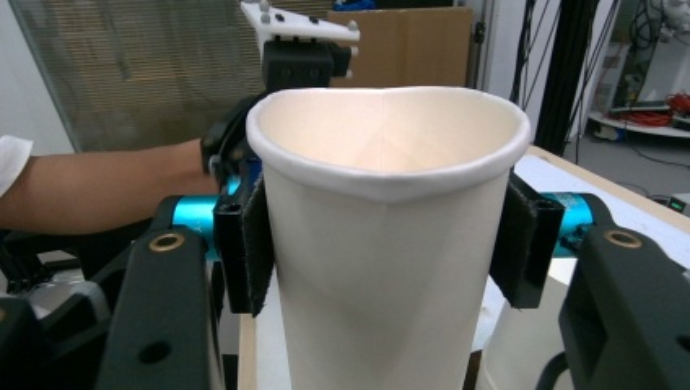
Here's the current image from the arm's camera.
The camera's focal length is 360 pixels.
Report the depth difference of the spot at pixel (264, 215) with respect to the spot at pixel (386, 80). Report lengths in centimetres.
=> approximately -186.8 centimeters
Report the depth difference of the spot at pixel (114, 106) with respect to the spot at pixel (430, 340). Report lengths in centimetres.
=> approximately 229.6 centimeters
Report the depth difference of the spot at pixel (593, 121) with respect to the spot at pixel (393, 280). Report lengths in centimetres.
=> approximately 252.4 centimeters
